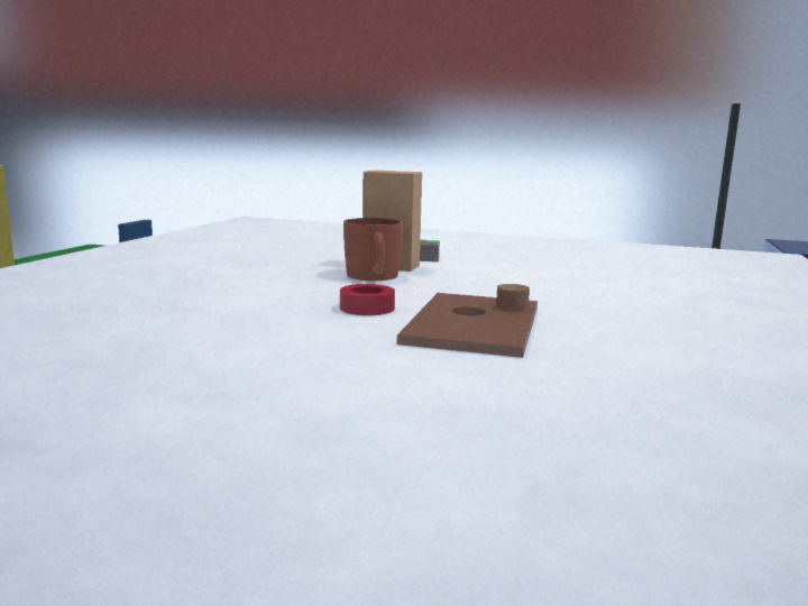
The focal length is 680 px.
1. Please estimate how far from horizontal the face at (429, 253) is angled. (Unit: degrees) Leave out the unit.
90
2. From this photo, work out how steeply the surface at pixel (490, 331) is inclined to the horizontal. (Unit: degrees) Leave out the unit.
0
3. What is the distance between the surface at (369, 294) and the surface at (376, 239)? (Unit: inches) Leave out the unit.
4.8
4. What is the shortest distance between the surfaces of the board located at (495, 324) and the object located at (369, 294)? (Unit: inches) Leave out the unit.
1.2
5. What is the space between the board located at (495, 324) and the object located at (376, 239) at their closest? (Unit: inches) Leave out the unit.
3.2
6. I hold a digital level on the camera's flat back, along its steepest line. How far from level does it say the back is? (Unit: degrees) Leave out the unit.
76
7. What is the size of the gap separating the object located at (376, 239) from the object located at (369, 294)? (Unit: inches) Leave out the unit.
2.5
